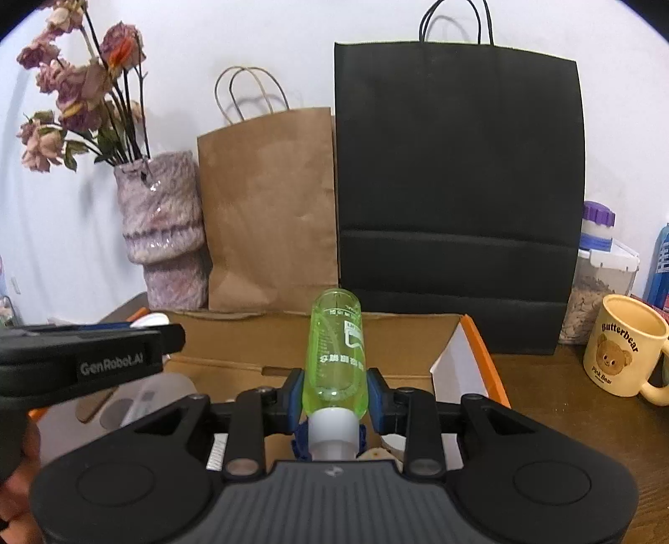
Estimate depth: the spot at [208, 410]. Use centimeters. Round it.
8
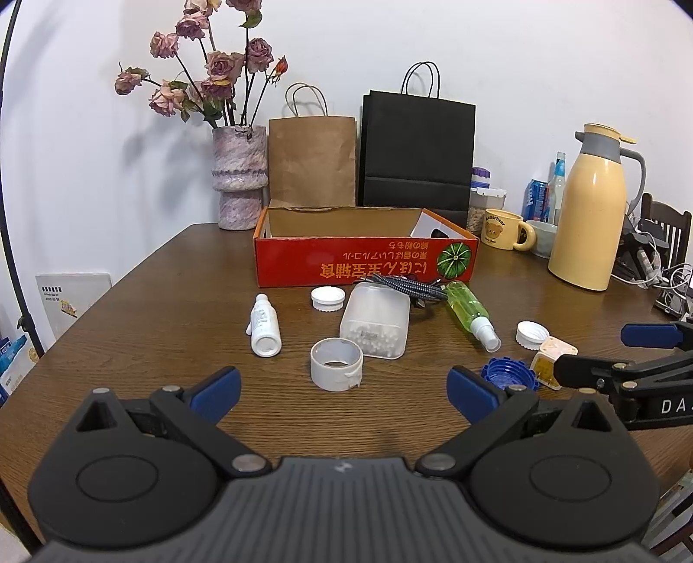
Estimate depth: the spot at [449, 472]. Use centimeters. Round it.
6
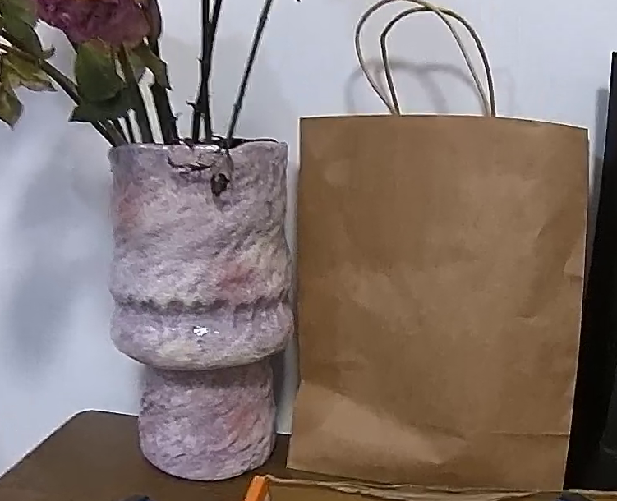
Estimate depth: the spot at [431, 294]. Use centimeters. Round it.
41
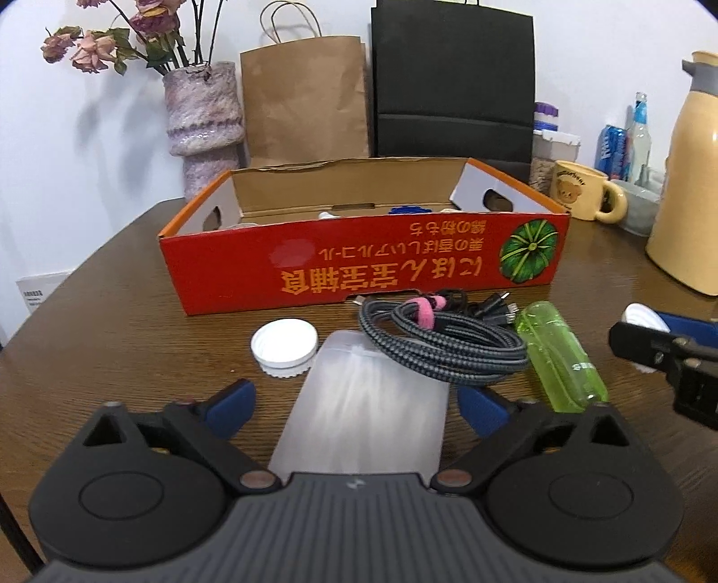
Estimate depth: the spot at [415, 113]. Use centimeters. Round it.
43
